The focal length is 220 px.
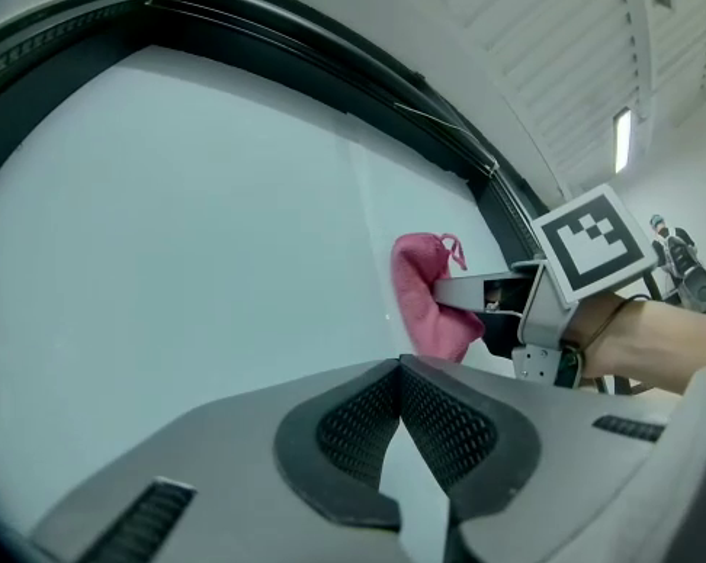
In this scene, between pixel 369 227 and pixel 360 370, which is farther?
pixel 369 227

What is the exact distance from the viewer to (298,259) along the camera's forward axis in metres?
0.19

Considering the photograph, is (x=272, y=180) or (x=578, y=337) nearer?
(x=578, y=337)

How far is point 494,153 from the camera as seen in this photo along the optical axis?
1324 mm

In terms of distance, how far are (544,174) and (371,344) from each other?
2651 mm

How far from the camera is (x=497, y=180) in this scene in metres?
0.46

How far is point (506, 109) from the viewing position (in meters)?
1.00

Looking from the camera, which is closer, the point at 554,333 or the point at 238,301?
the point at 554,333

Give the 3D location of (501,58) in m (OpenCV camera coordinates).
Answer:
(0.951, -1.524, 0.797)

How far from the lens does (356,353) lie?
17.5cm

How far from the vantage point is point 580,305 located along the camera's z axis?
9.1cm

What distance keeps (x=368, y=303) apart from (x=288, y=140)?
0.726 feet

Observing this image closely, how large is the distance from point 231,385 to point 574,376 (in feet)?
0.76

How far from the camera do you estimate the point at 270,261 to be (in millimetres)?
172

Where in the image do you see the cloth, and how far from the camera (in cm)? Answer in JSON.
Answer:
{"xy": [426, 296], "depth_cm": 21.7}

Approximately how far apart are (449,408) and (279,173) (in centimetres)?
24.1

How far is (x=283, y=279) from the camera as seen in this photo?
0.17 m

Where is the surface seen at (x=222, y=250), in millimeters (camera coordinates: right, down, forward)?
(-97, -21, 156)
